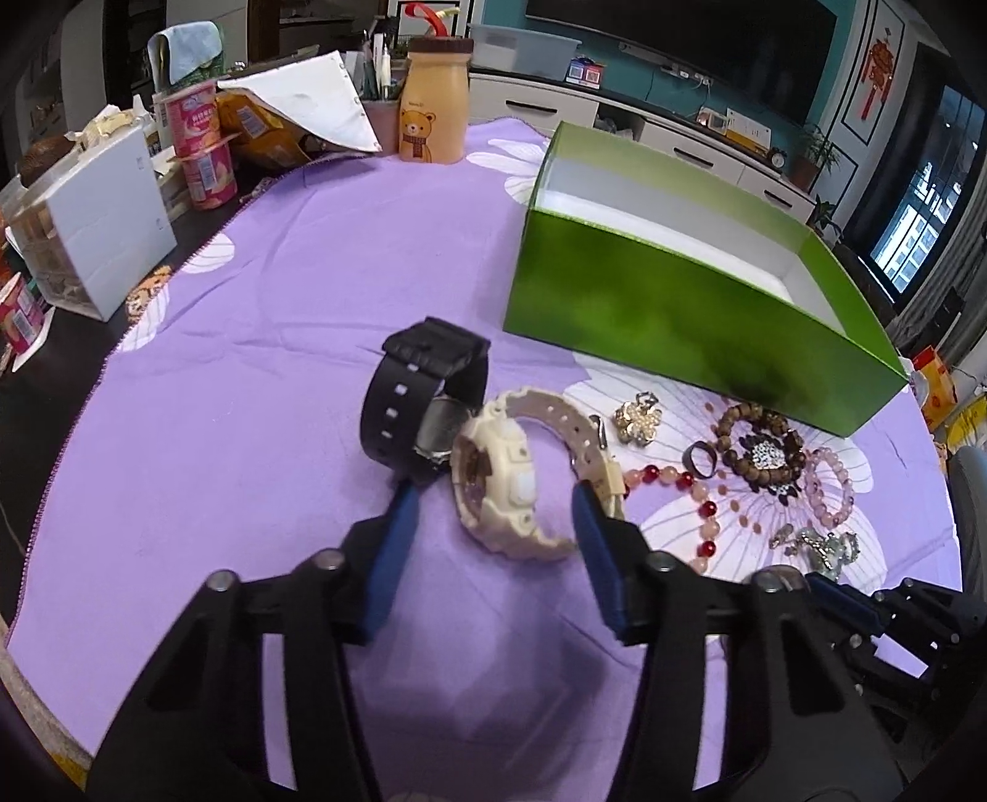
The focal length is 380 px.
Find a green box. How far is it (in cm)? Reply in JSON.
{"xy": [649, 263], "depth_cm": 14.4}
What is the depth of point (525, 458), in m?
0.112
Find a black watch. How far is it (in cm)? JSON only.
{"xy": [409, 424], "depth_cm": 10.0}
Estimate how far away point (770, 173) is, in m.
1.368
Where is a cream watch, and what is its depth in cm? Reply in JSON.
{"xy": [495, 491], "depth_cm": 10.9}
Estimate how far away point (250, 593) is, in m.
0.065
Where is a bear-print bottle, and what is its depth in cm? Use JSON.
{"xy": [437, 87], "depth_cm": 26.5}
